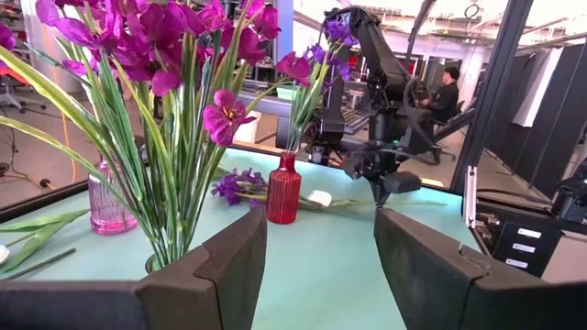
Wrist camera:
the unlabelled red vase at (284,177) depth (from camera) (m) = 0.522
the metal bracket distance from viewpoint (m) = 0.665
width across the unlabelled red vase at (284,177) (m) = 0.054
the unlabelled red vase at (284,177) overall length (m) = 0.133
